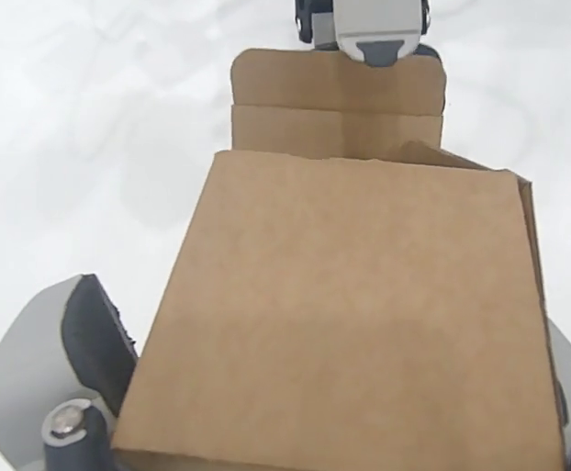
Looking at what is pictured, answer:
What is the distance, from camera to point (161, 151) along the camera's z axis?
0.227 metres

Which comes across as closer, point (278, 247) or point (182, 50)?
point (278, 247)

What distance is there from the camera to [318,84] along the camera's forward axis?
0.159 m

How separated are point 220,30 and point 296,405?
234 mm

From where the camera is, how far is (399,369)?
86 mm

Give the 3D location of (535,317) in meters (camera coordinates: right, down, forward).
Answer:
(0.055, 0.018, 0.090)

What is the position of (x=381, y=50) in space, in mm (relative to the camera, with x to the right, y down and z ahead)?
(25, -47, 116)

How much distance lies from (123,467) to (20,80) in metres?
0.241

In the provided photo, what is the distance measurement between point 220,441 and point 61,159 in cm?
19.2

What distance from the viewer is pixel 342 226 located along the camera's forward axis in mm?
106

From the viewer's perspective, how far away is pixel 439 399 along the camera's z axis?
82 millimetres

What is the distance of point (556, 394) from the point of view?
0.265 ft

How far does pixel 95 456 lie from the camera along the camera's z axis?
7.9cm

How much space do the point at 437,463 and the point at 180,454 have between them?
4.9cm

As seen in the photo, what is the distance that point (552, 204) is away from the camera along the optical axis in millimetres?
199

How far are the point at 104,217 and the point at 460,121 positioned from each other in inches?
7.08

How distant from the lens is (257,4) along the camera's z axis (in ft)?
0.886

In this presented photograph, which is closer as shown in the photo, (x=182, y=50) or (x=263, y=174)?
(x=263, y=174)

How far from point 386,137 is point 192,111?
118 mm

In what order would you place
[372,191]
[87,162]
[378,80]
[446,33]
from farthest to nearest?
[446,33], [87,162], [378,80], [372,191]

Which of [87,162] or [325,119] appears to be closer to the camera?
[325,119]

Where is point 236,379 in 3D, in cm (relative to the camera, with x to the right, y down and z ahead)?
(-1.0, 3.0, 8.9)

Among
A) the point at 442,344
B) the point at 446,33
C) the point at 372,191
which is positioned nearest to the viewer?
the point at 442,344
